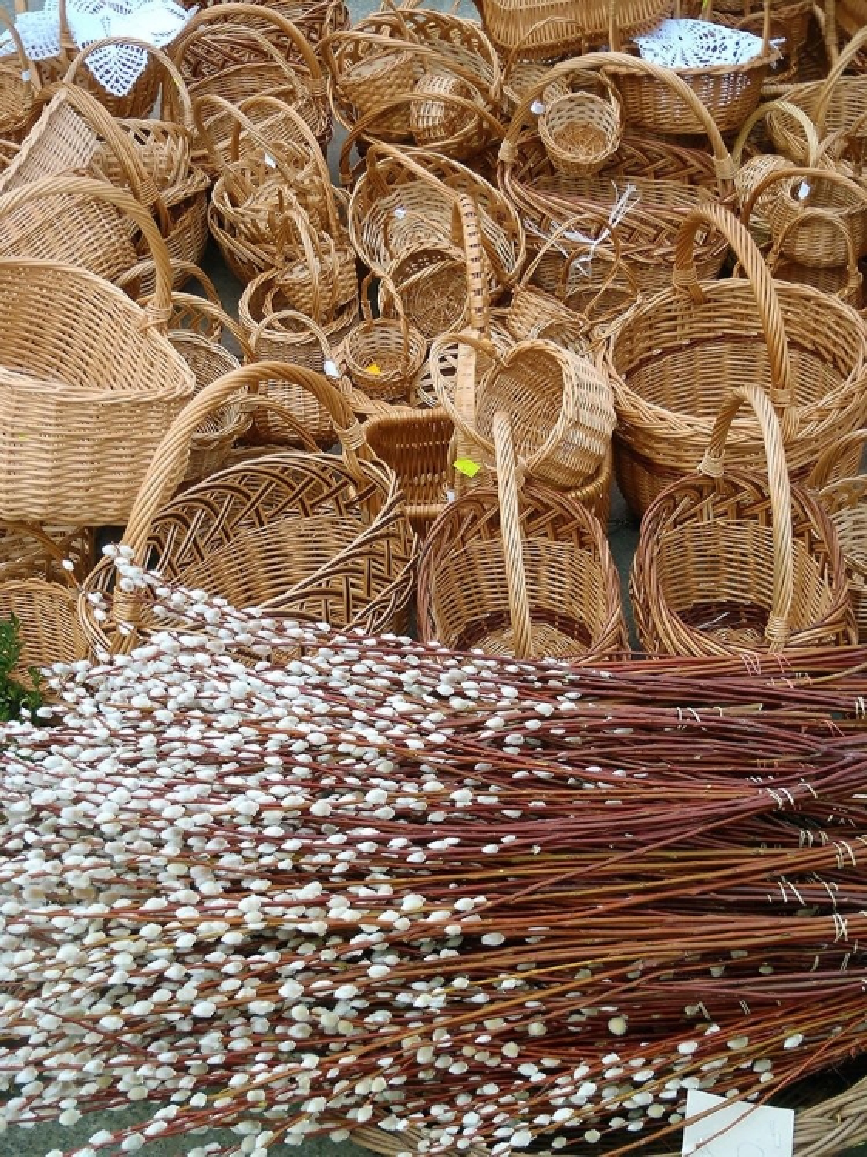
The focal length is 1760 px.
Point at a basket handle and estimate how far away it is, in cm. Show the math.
Location: (773, 491)
Edge pixels: (739, 386), (782, 645)
Size in the image = √((782 − 739)² + (645 − 386)²) = 263 px
Real size ≈ 29.8 cm
Depth = focal length × real size ÷ size in the image = 1760 × 29.8 ÷ 263 = 199.4 cm
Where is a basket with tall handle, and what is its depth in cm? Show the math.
Location: (739, 556)
Edge pixels: (736, 386), (742, 651)
Size in the image = √((742 − 736)² + (651 − 386)²) = 265 px
Real size ≈ 34.2 cm
Depth = focal length × real size ÷ size in the image = 1760 × 34.2 ÷ 265 = 227.1 cm
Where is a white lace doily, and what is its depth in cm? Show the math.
Location: (698, 45)
Edge pixels: (636, 43), (761, 47)
Size in the image = √((761 − 636)² + (47 − 43)²) = 125 px
Real size ≈ 20.4 cm
Depth = focal length × real size ÷ size in the image = 1760 × 20.4 ÷ 125 = 287.2 cm
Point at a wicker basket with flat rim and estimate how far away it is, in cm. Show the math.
Location: (270, 528)
Edge pixels: (91, 574), (406, 519)
Size in the image = √((406 − 91)² + (574 − 519)²) = 320 px
Real size ≈ 42.9 cm
Depth = focal length × real size ÷ size in the image = 1760 × 42.9 ÷ 320 = 235.9 cm
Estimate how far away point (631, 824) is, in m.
1.704
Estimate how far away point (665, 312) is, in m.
2.596
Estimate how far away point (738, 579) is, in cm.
235.1
